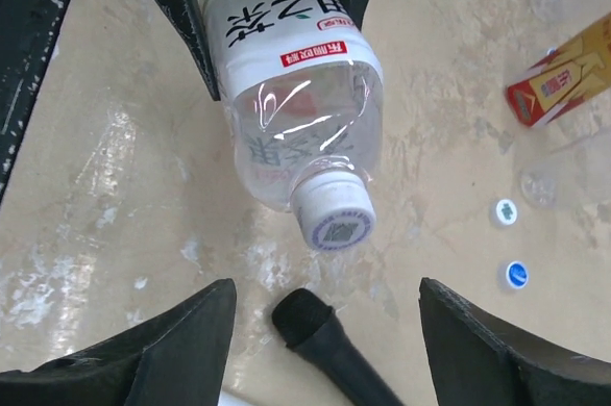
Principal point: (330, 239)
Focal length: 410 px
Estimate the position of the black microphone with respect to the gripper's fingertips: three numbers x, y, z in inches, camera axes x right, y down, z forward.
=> (-0.6, 1.9, 6.7)
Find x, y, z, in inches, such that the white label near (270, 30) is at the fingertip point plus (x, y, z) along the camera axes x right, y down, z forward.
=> (-0.9, -4.2, 0.9)
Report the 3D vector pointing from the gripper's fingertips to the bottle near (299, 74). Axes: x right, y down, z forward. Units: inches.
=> (-0.4, -3.3, 0.5)
